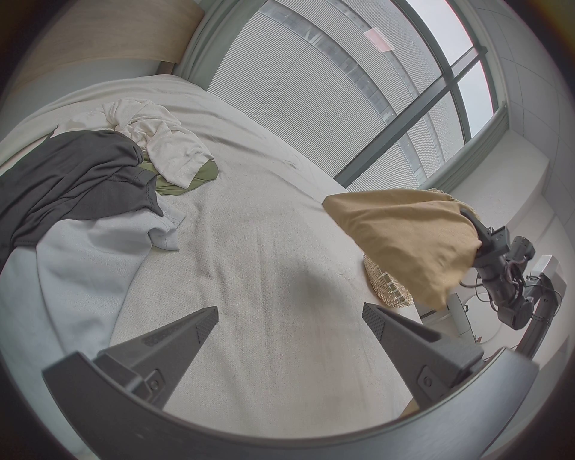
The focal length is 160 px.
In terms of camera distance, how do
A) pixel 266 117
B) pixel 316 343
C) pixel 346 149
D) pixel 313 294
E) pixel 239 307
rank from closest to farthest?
pixel 239 307, pixel 316 343, pixel 313 294, pixel 266 117, pixel 346 149

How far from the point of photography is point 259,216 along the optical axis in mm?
334

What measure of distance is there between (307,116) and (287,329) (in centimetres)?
128.9

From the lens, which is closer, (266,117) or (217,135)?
(217,135)

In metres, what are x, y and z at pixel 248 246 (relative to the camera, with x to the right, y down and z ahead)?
(-0.068, 0.029, 0.269)

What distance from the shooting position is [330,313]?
29.2cm

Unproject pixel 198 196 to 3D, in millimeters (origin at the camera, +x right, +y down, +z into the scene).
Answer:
(-162, -62, 259)

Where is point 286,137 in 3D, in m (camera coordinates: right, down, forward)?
(-0.006, -0.723, 1.096)

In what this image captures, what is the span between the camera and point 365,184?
1383 mm

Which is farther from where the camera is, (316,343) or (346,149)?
(346,149)

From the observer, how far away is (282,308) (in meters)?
0.236

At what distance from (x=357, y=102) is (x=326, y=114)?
28.5 centimetres

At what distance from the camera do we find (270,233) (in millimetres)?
325

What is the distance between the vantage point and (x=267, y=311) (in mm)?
216

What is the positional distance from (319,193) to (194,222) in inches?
22.46

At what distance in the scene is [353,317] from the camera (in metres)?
0.324

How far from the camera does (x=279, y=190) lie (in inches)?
17.92

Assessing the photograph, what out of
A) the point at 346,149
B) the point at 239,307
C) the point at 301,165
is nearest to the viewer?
the point at 239,307

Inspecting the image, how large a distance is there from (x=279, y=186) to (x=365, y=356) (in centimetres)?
51.1

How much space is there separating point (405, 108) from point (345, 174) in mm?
862

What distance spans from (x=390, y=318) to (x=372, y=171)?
5.055ft

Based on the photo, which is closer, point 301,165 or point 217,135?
point 217,135

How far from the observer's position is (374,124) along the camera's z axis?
107.0 centimetres
